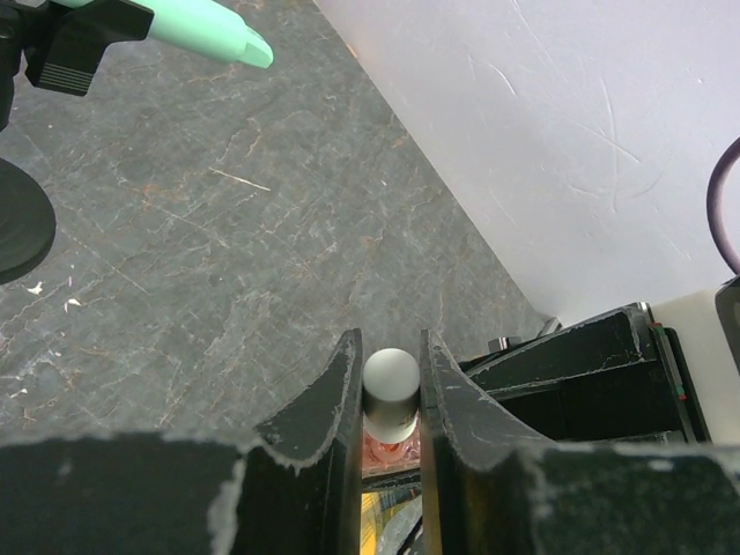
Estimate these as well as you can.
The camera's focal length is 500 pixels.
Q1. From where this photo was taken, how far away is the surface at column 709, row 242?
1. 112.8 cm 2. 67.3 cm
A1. 2.

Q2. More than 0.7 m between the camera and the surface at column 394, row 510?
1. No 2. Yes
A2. 1.

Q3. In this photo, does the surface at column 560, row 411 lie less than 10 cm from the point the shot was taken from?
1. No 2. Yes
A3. 1.

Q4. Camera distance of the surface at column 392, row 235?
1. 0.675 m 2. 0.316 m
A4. 1.

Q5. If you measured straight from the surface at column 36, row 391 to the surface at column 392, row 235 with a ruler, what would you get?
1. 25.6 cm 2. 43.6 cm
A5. 2.

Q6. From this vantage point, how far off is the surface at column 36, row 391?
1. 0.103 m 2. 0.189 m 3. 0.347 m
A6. 3.

